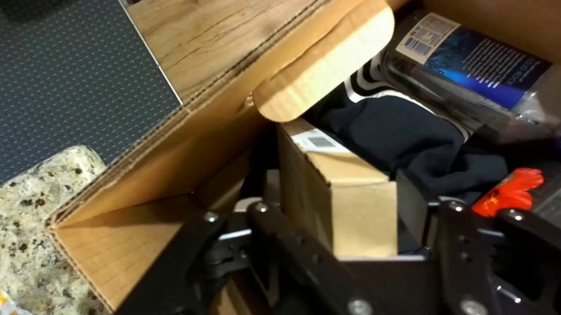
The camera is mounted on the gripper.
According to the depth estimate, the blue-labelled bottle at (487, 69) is 0.253 meters from the camera.
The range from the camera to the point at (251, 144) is 0.378 meters.
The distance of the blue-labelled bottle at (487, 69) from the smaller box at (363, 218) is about 0.207 meters.
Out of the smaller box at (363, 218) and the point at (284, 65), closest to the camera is the smaller box at (363, 218).
